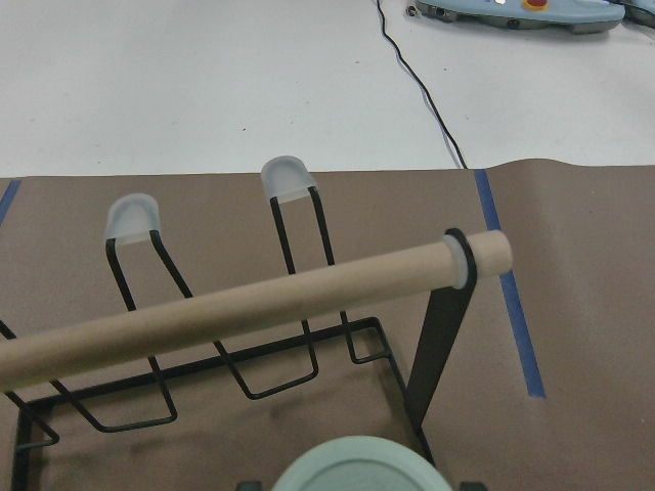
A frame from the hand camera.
Depth-wise, pixel 50,374 or pixel 362,402: which comes first? pixel 50,374
Pixel 89,255 vs pixel 505,269, which is nearer the lens? pixel 505,269
does pixel 168,73 exceed 0.4 m in distance from the camera
Return a boolean. True
What's the z-distance of pixel 213,198 from the camera in metres? Roughly is fine. Digits only. 0.40
Need depth of pixel 137,333 from the camera. In metres, please. Roughly is fine. Digits only. 0.13
